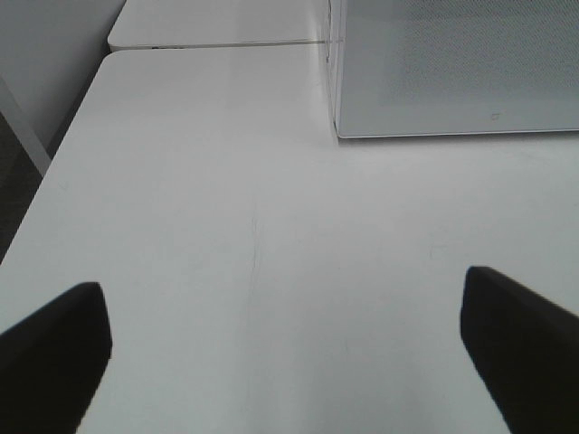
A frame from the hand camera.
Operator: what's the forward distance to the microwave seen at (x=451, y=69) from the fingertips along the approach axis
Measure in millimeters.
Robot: Roughly 371 millimeters
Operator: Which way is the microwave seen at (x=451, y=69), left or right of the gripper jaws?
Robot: Right
